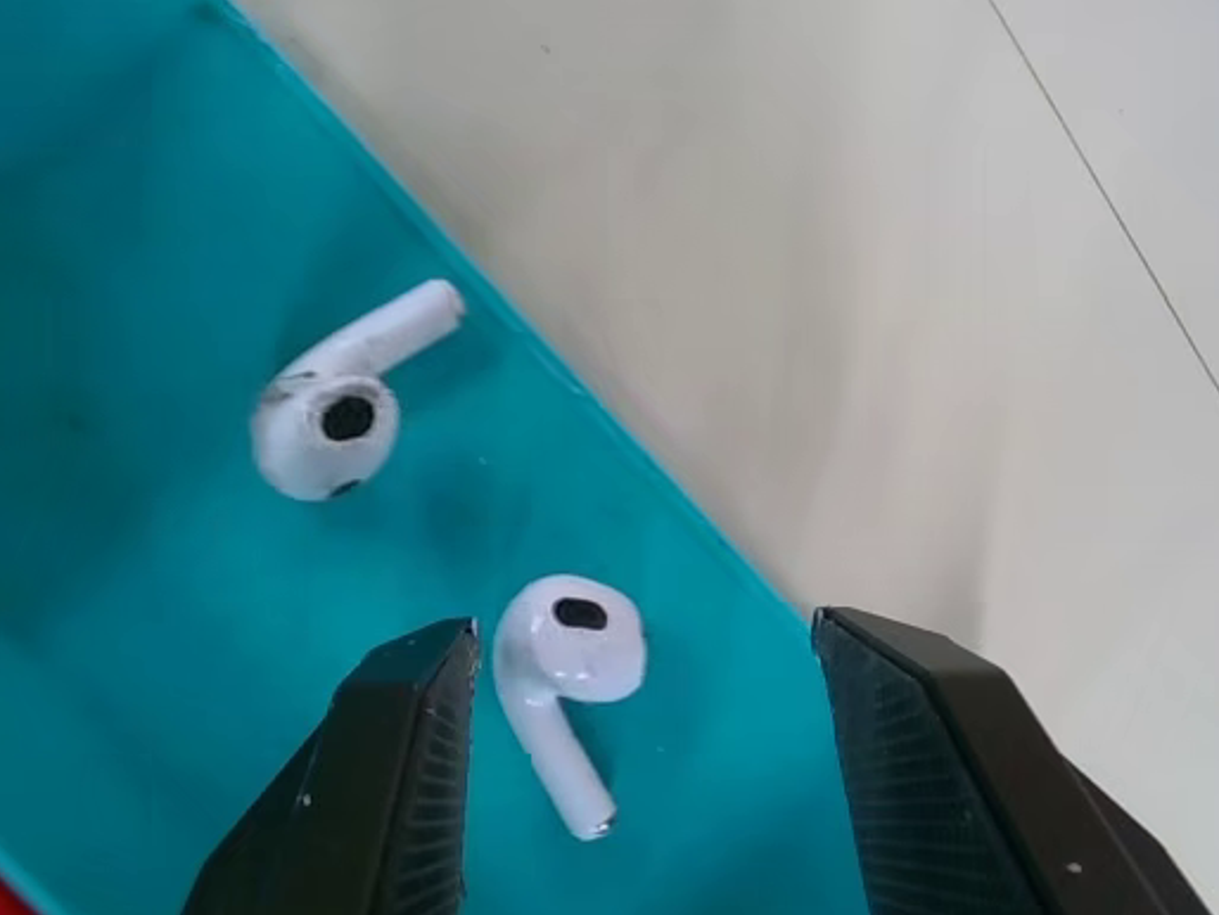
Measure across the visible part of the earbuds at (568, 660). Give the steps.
Physical size ≈ 3.3 cm
Edges: (543, 786), (585, 580)
Size in pixels = √((585 - 543)² + (786 - 580)²) = 210 px
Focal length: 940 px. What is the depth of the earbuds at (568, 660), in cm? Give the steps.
Depth = focal length · physical size / size in pixels = 940 · 3.3 / 210 = 14.8 cm
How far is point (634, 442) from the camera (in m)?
0.159
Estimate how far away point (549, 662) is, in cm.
13.7
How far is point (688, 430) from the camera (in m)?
0.169
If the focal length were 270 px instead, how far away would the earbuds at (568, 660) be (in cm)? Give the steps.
Depth = focal length · physical size / size in pixels = 270 · 3.3 / 210 = 4.2 cm
